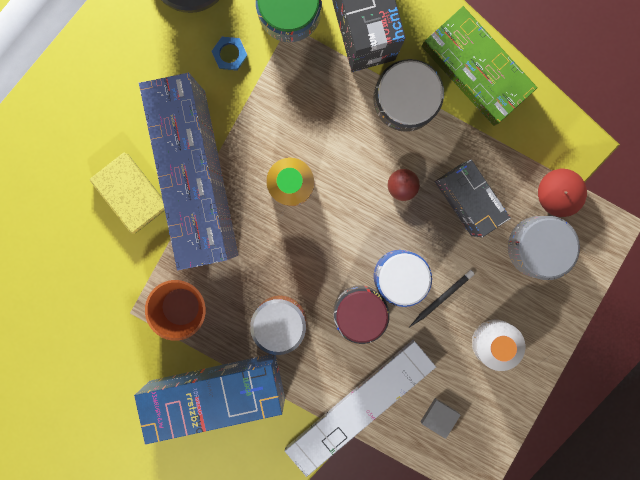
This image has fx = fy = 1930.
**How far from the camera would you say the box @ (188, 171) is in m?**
2.10 metres.

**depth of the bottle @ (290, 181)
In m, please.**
2.23 metres.

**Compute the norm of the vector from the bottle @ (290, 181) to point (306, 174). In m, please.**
0.04 metres.

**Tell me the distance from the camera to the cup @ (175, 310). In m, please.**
2.39 metres.

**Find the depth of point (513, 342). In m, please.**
2.28 metres.

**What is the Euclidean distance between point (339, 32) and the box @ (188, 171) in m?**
0.39 metres.

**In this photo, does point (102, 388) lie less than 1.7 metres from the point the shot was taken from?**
No.

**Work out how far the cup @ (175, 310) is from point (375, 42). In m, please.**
0.48 metres.

